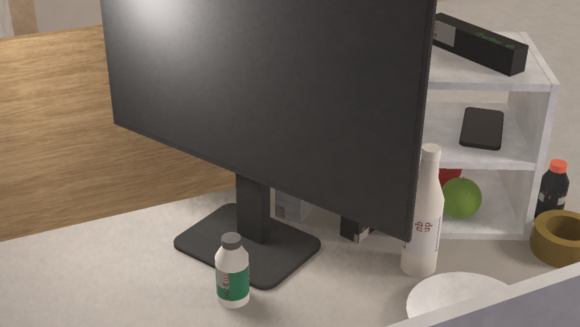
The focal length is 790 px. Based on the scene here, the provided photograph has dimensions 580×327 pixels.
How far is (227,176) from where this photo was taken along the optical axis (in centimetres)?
193.4

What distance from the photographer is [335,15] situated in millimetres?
1067

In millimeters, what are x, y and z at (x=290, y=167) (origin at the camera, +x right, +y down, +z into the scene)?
(0, 6, 1236)

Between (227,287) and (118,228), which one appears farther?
(118,228)

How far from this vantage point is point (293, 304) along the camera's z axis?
4.108ft

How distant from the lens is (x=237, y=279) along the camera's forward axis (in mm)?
1216

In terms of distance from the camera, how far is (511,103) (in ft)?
4.910

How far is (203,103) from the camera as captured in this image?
1.296 metres

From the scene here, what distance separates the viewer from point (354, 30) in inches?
41.62

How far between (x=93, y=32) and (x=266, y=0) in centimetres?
61.8

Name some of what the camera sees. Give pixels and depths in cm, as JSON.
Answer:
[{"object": "phone", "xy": [482, 129], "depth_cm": 141.3}, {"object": "monitor", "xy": [276, 91], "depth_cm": 118.8}, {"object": "bottle", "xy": [553, 188], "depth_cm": 141.0}, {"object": "box", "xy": [479, 45], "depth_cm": 130.4}]

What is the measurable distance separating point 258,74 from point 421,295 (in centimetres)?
43.3

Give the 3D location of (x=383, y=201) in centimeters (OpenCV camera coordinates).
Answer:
(13.6, 5.6, 114.9)

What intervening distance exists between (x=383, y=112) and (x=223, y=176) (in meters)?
0.900

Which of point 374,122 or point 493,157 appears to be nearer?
point 374,122

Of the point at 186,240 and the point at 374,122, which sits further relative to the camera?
the point at 186,240

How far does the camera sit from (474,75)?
4.196 ft

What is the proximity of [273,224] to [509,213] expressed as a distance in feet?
1.444
